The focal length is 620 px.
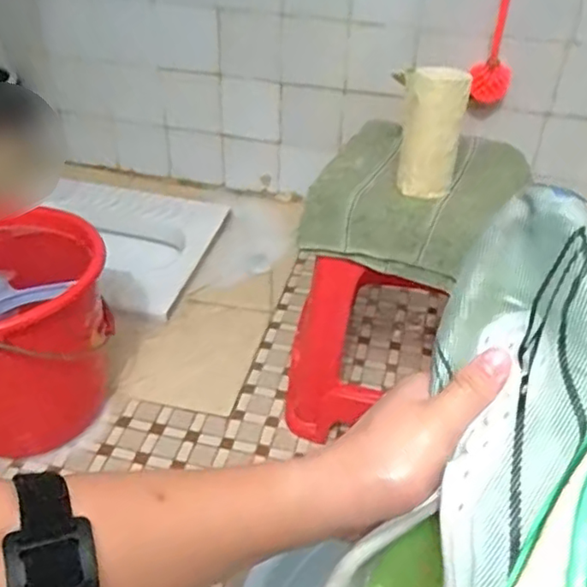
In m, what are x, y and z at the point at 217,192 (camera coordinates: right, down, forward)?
(-0.192, -0.255, 1.565)

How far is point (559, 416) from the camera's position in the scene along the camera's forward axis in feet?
1.028

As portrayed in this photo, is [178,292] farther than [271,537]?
Yes

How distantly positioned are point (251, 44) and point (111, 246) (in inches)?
21.04

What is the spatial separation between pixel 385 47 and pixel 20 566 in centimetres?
123.3

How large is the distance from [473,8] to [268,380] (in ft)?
2.744

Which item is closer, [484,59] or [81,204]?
[484,59]

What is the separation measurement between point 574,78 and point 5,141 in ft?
4.898

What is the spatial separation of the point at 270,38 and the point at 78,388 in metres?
0.815

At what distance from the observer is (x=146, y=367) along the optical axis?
1.154m

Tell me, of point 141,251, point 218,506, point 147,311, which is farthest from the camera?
point 141,251

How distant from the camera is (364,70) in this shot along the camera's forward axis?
1.321m

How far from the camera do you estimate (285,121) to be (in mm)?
1452

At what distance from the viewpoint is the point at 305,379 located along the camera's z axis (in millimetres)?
1064

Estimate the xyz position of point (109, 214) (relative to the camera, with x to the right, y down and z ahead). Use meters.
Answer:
(-0.431, -0.186, 1.448)

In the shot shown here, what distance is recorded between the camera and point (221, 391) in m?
1.110

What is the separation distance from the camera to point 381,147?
87.2 centimetres

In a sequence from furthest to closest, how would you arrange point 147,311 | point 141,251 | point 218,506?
point 141,251, point 147,311, point 218,506

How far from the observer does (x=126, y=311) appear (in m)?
1.238

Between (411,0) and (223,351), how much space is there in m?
0.789

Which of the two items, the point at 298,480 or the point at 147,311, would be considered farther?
the point at 147,311

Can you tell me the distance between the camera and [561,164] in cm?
138.5

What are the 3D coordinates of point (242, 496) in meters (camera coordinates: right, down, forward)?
(-0.025, 0.100, 0.303)
